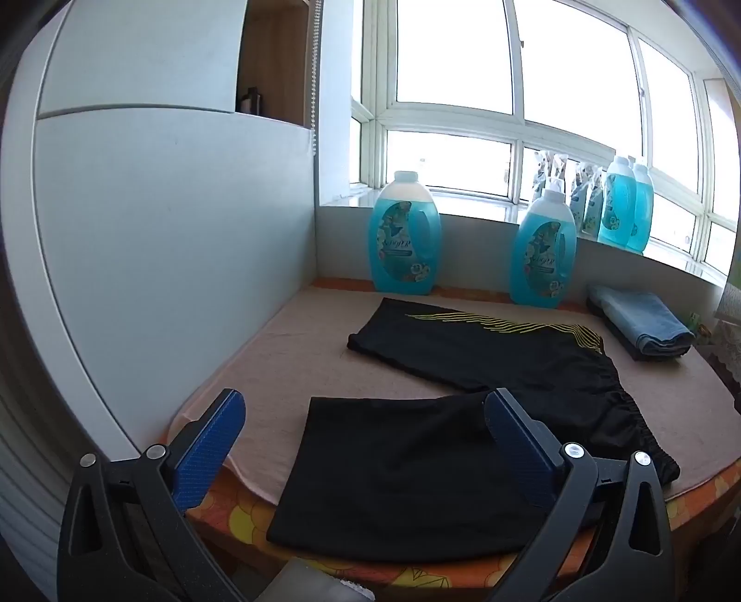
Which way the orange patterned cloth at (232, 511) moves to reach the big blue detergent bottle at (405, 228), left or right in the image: right.
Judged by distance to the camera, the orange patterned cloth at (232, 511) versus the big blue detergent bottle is closer.
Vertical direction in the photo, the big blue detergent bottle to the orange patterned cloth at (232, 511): down.
